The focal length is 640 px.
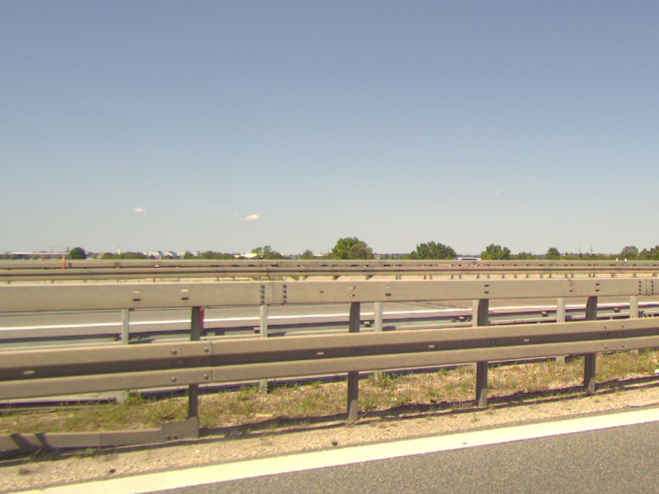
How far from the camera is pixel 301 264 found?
78.3 feet

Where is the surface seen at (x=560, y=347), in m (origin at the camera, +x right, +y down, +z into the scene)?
(2.23, 0.94, 5.96)

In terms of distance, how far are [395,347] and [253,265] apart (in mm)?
18171

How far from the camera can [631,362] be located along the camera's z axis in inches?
300

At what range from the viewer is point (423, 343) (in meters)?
5.65

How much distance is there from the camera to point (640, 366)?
7.52 m

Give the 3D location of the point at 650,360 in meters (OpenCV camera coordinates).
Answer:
(4.14, 1.43, 7.76)

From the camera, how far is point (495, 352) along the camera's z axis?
18.7ft

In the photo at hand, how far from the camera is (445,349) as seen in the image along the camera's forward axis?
5.60m

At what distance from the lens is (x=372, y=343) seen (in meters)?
5.48

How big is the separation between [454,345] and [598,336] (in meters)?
1.63

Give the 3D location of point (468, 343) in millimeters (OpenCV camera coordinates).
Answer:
(1252, 842, 5688)

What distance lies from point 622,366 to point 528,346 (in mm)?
2595

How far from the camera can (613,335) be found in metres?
6.12

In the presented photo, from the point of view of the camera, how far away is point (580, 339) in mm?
6017
